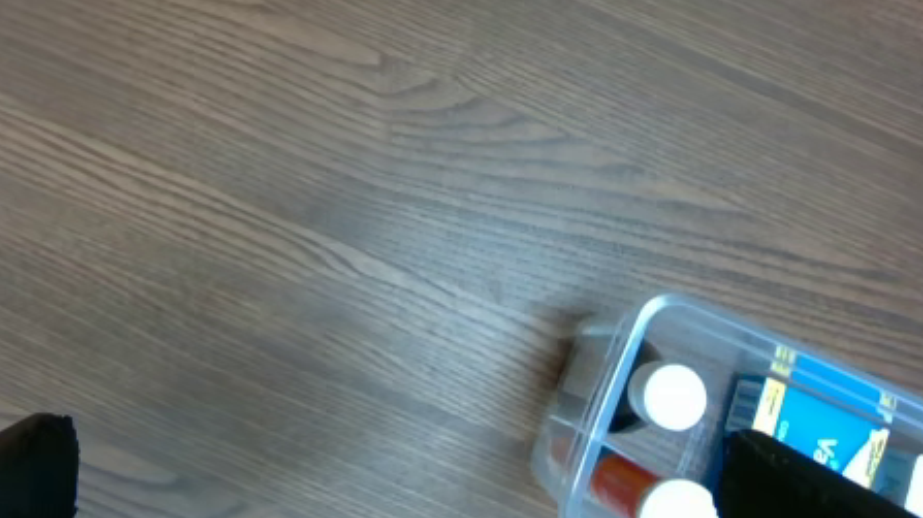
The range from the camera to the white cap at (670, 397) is 30.4 centimetres.
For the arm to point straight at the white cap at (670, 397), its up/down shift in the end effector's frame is 13.6 centimetres down.
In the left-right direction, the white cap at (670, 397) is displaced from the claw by 12.6 centimetres to the right.
